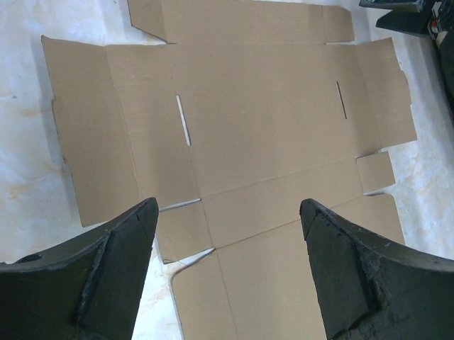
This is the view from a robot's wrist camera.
[request] How much further along its pointing direction must the tool tip go to reach the level of the cardboard at <291, 113>? [centimeters]
[reply] 22.6 centimeters
[request] What's the left-right separation from the fingertips to the cardboard at <291, 113>? [centimeters]
[reply] right: 8.0 centimeters
